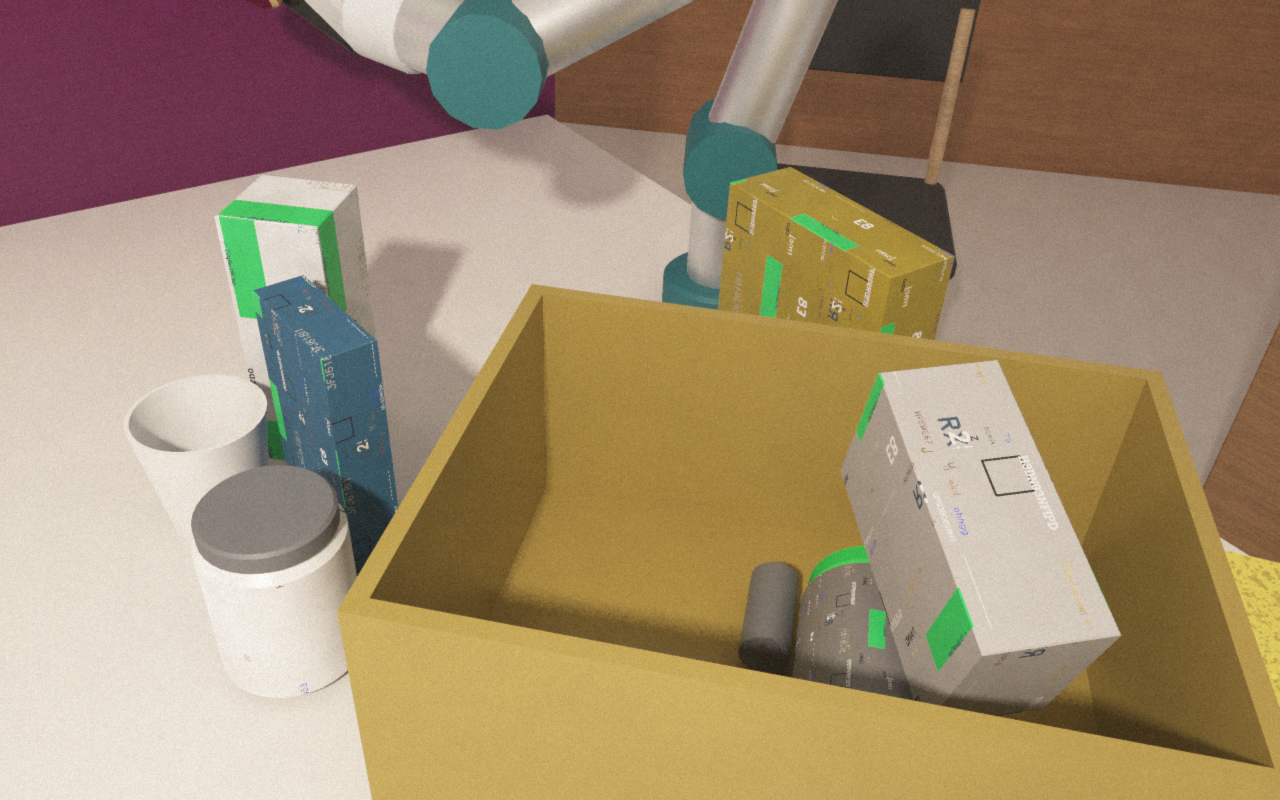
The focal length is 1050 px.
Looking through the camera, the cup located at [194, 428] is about 74.9 cm away.
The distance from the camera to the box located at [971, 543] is 48.7 cm.
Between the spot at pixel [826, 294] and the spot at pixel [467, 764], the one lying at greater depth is the spot at pixel [826, 294].
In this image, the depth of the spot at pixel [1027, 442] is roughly 52.1 cm.
